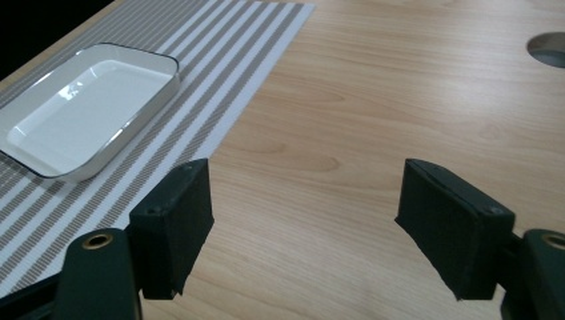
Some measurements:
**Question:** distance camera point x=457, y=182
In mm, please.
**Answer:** About 80mm.

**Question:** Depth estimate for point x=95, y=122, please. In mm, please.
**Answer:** About 270mm.

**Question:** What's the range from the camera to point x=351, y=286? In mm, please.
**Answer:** About 153mm.

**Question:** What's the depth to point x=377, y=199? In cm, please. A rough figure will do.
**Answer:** About 18cm.

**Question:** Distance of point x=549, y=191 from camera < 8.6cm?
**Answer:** Nope.

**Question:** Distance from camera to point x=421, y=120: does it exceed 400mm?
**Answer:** Nope.

